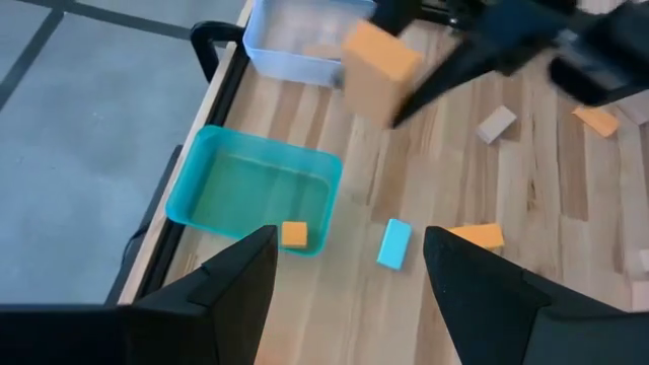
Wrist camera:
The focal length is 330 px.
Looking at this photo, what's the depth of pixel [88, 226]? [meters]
1.350
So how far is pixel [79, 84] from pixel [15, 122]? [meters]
0.315
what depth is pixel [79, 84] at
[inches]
62.0
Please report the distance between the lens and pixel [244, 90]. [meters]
0.502
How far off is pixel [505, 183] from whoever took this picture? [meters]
0.473
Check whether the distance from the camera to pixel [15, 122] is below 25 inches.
No.
